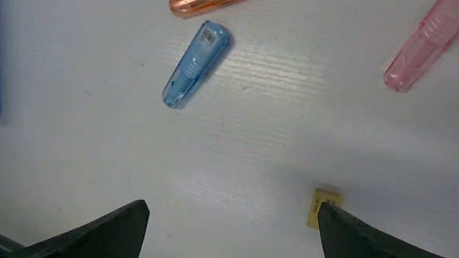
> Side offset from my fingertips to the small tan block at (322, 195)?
0.072 meters right
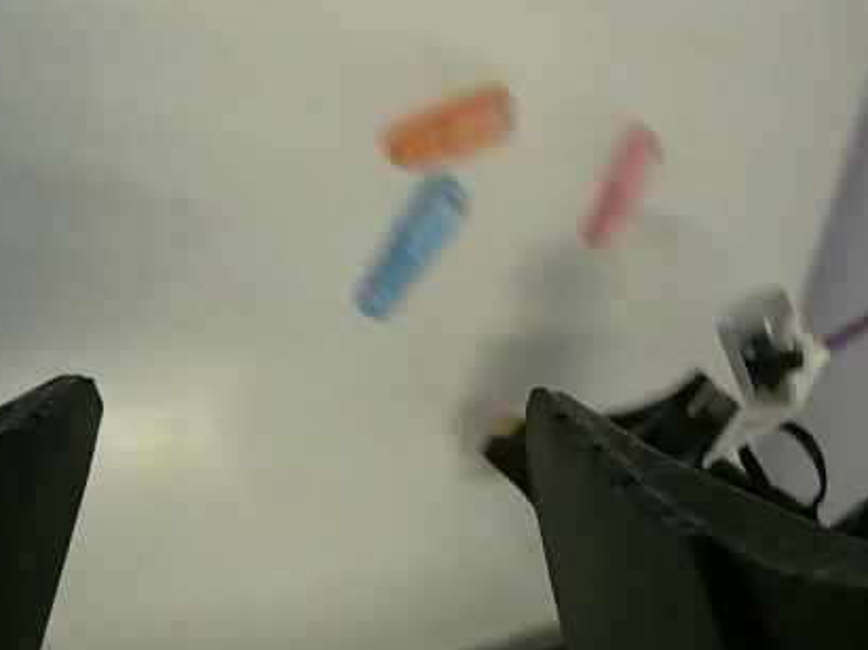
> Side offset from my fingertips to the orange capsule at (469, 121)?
0.071 meters right
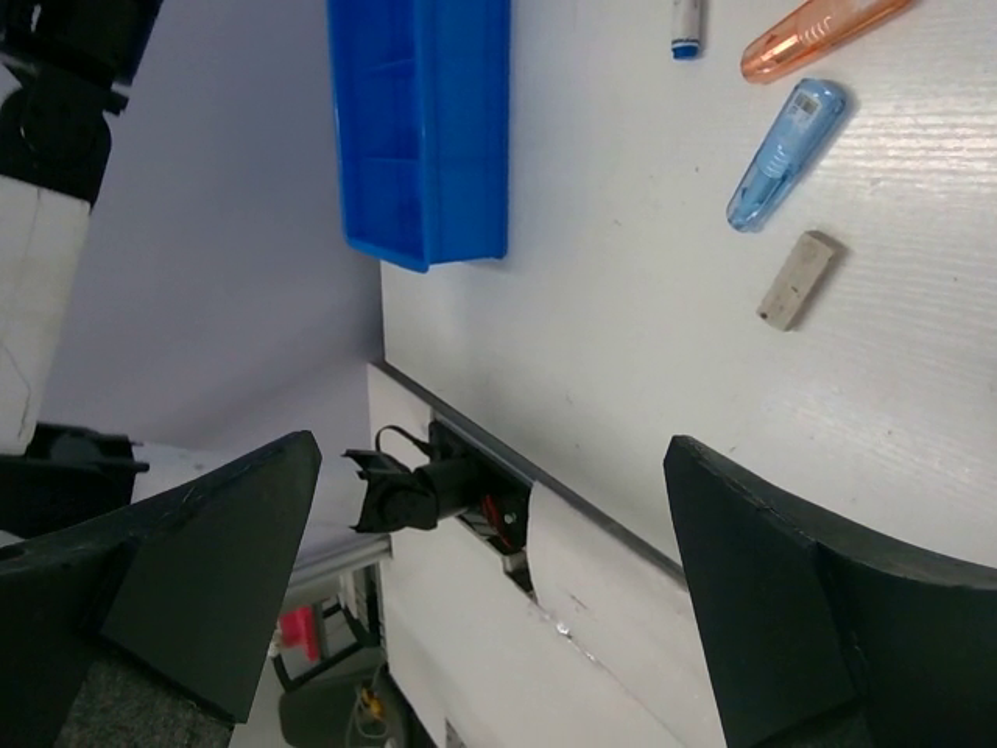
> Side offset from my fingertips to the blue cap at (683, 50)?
0.105 meters right
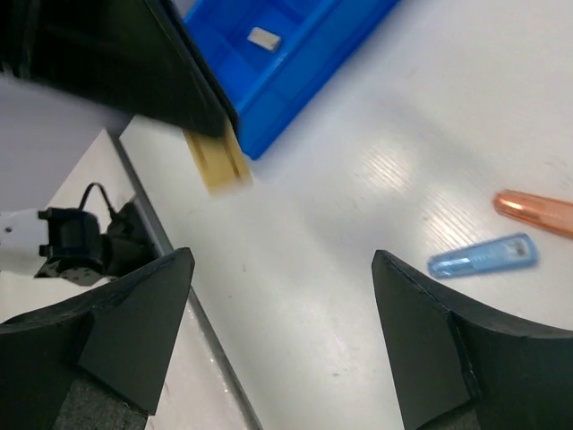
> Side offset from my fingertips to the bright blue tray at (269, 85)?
0.023 meters left
